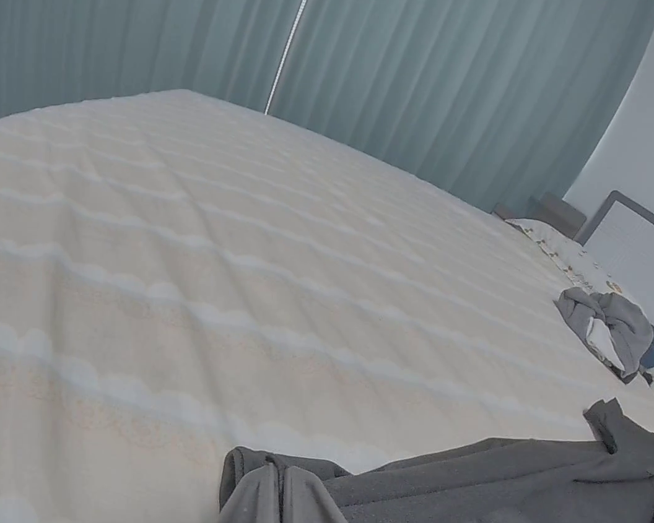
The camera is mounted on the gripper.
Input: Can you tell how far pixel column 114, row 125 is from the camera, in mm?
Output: 466 mm.
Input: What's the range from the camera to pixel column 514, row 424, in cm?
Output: 24.9 cm.
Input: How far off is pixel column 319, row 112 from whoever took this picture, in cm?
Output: 149.4 cm.
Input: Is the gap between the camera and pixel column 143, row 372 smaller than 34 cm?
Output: Yes.
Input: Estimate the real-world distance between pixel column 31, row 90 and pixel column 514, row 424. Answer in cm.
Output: 247.5 cm.
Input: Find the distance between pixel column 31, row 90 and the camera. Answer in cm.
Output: 132.4 cm.
